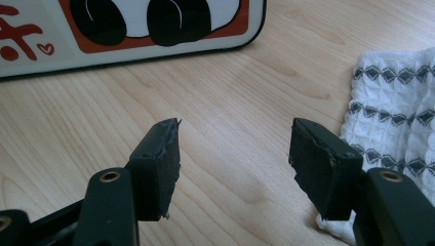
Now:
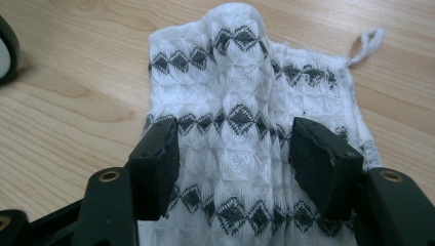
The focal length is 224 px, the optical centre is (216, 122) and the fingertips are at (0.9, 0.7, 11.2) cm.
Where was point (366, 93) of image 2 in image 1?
out of view
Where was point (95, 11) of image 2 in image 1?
[298, 20]
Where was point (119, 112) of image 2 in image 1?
[319, 92]
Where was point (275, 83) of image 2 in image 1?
out of view
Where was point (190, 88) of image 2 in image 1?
[387, 94]
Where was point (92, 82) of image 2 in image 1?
[298, 68]
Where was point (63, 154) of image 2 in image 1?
[279, 108]
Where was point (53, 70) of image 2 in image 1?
[269, 52]
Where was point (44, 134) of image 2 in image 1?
[265, 93]
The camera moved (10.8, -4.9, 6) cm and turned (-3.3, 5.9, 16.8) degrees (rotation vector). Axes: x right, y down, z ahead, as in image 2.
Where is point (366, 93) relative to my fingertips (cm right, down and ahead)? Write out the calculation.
In image 1: out of view, so can't triangulate
Depth by eye: about 12.0 cm
Right of the camera = (x - centre x) * depth / focal length = (366 - 216) * 12.0 / 224 = 8.0 cm
Down from the camera = (y - centre y) * depth / focal length = (93 - 122) * 12.0 / 224 = -1.6 cm
From the fingertips = (right, down, depth) - fingertips = (8.0, -1.6, 12.0) - (0.9, 0.7, 11.2) = (7.1, -2.3, 0.8) cm
Between the fingers? no
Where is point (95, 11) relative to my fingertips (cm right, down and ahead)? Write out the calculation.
In image 1: (298, 20)
Lens distortion: small
With the camera's turn undone = (298, 20) rotated by (3.3, -5.9, -16.8) degrees = (241, -9)
Parallax in x = 241 - 95 = 146 px
Pixels from centre = 241 - 216 = 25 px
Depth = (focal length * move right - pixels from centre * move ahead) / parallax = (224 * 10.8 - 25 * 6) / 146 = (2419.2 - 150) / 146 = 2269.2 / 146 = 15.5 cm
Right of the camera: about -8.5 cm
Down from the camera: about -7.8 cm
From the fingertips = (right, down, depth) - fingertips = (-8.5, -7.8, 15.5) - (0.9, 0.7, 11.2) = (-9.4, -8.5, 4.3) cm
Between the fingers? no
